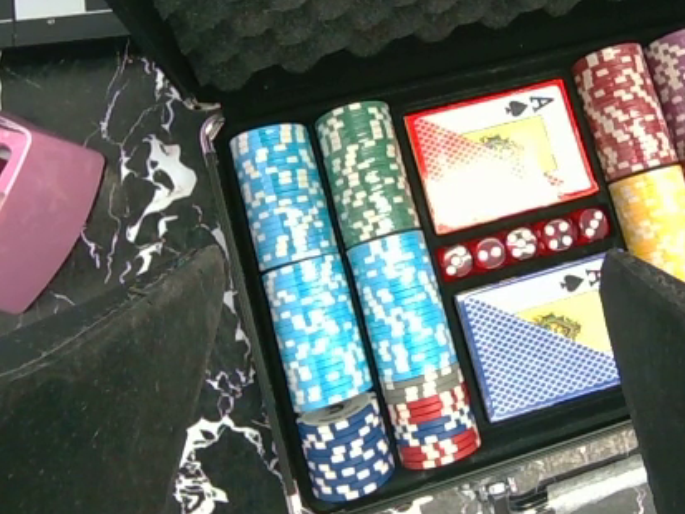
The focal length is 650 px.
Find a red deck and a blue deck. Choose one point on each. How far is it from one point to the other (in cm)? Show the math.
Red deck: at (503, 153), depth ≈ 34.7 cm
Blue deck: at (539, 350), depth ≈ 32.6 cm
Difference in the image plane ≈ 10.1 cm
Depth difference = 34.7 − 32.6 = 2.1 cm
Total distance = √(difference in the image plane² + depth difference²) = √(10.1² + 2.1²) = 10.3 cm
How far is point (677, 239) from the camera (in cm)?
32.9
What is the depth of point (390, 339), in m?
0.308
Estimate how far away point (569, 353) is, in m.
0.327
